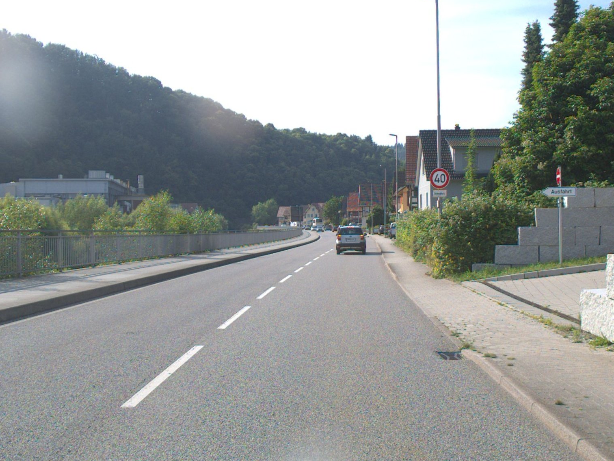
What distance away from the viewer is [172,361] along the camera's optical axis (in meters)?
7.69

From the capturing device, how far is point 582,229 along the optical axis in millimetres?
17063

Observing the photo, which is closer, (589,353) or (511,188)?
(589,353)

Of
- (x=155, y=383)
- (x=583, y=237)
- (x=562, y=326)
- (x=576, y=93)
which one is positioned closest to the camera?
(x=155, y=383)

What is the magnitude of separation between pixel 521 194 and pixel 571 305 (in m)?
7.82

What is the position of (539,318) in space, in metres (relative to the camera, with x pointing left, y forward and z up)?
(-3.69, 10.24, -1.33)

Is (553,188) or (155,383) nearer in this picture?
(155,383)

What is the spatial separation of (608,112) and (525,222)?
431 centimetres

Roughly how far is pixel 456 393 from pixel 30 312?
8482 mm

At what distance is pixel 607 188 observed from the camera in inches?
692

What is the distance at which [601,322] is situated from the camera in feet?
26.7

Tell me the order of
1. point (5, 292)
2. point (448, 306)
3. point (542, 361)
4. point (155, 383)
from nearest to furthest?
point (155, 383), point (542, 361), point (448, 306), point (5, 292)

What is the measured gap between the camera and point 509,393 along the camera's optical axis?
20.1ft

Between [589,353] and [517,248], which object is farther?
[517,248]

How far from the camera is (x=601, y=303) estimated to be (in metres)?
8.17

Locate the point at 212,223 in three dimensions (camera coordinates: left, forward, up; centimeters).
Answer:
(543, 3813, 37)

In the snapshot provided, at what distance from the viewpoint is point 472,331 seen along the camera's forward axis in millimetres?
9587

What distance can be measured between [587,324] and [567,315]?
2.24 m

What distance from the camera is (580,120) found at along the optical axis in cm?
1894

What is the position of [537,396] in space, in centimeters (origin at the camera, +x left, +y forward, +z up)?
(-205, 574, -140)

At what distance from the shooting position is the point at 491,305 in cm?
1235

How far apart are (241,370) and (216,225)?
3156 cm

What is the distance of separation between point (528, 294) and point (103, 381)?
9723 millimetres
